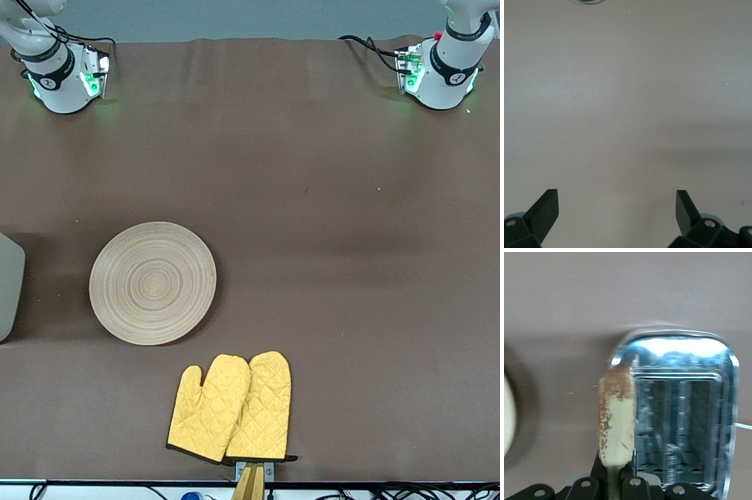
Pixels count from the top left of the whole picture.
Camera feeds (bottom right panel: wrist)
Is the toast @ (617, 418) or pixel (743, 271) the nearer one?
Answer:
The toast @ (617, 418).
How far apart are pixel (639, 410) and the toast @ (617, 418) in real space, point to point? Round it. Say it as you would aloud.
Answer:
Twenty-seven centimetres.
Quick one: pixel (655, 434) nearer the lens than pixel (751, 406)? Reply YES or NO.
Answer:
YES.
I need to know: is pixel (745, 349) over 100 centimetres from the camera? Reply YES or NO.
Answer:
NO.
